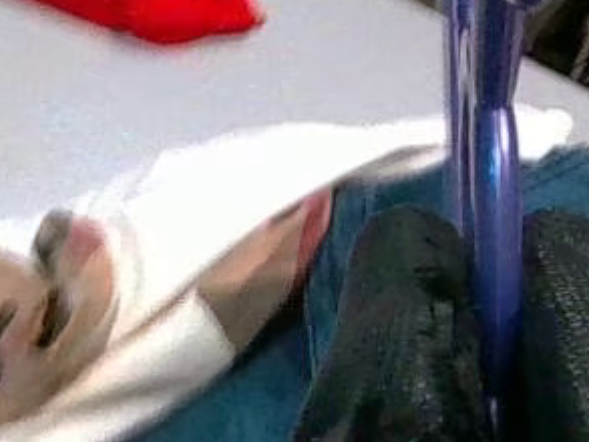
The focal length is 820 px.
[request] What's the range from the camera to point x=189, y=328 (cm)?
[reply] 31.8
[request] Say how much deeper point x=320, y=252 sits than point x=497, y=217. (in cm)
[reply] 27.9
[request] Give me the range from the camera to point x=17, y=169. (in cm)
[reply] 52.3
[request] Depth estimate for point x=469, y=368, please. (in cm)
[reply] 6.5
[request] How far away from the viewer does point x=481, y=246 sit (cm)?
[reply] 7.7
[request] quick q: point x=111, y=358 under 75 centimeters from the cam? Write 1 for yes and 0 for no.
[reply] 1
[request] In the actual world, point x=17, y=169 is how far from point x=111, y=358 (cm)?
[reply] 24.3
